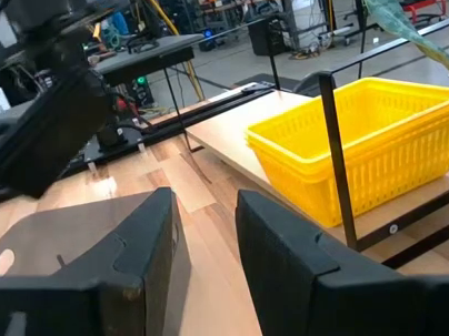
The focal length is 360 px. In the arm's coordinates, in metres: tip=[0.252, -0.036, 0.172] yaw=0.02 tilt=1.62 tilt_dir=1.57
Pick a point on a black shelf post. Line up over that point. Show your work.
Black shelf post: at (332, 148)
Going straight down, the gripper lands: below the image
Error right in the image ≈ 0.083 m
Error up in the image ≈ 0.126 m
Image right, in the arm's axes = (cos(yaw), sin(yaw)) = (cos(0.02), sin(0.02)) = (1.000, 0.020)
Image up, in the arm's axes = (-sin(yaw), cos(yaw)) = (-0.020, 1.000)
Move = error right × image right + error up × image up = 0.083 × (1.000, 0.020) + 0.126 × (-0.020, 1.000) = (0.080, 0.128) m
Goal = tip + move = (0.252, -0.036) + (0.080, 0.128) = (0.332, 0.092) m
Length of the move = √(0.080² + 0.128²) = 0.151 m
Lined up before the move (within 0.02 m)? 0.151 ≥ 0.02, so no
